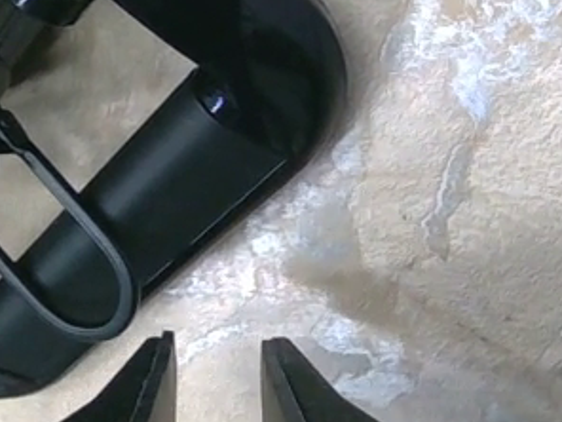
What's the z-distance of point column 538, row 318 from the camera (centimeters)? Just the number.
14.9

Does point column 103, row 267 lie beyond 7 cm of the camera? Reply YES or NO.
YES

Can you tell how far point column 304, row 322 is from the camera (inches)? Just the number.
6.7

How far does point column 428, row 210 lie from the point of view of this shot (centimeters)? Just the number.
15.2

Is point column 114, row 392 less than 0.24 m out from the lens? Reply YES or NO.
YES

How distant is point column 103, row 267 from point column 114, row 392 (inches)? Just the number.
2.2

